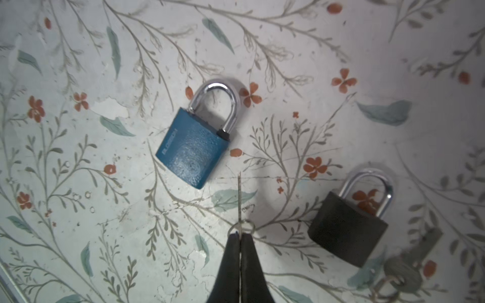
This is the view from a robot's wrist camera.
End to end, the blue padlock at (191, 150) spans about 63 mm.
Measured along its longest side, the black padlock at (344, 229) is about 53 mm.
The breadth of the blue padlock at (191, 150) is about 36 mm.
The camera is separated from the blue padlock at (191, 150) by 103 mm.
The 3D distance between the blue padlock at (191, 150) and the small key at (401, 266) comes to 140 mm.
